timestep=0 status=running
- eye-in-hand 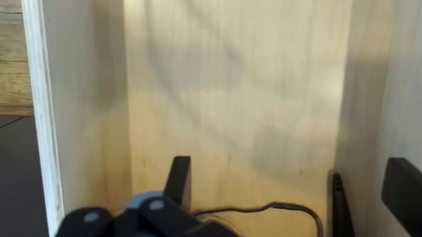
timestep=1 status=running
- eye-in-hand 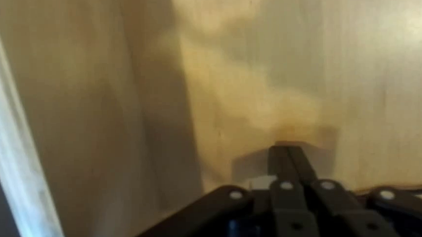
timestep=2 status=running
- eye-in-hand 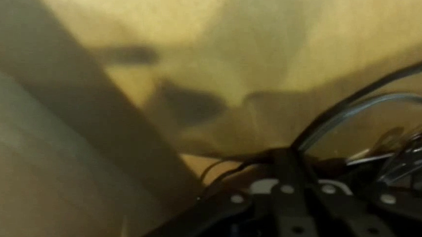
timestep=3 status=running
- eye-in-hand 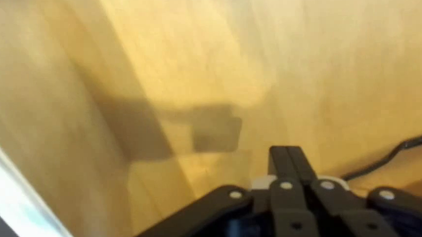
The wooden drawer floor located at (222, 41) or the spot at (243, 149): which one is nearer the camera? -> wooden drawer floor located at (222, 41)
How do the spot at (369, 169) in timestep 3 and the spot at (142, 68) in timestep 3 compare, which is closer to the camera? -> spot at (142, 68) in timestep 3
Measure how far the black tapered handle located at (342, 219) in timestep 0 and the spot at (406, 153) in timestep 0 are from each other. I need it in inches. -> 3.5
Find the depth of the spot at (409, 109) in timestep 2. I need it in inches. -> 6.5
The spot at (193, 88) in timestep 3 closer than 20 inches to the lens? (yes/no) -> yes
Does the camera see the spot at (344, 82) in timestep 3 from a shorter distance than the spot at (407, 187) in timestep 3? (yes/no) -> yes
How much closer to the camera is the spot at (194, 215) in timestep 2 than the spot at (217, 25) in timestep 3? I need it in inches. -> 2.4
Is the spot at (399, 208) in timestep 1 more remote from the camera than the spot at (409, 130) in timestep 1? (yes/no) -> no
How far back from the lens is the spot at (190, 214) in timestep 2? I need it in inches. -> 4.3
